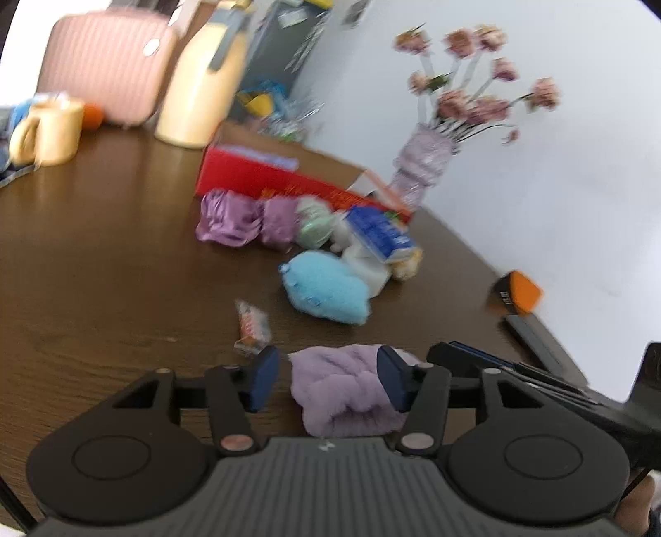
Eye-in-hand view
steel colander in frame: no
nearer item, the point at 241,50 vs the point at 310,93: the point at 241,50
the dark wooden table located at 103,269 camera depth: 20.4 centimetres
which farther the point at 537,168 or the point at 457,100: the point at 537,168
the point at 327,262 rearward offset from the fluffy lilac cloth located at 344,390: 12.8 centimetres
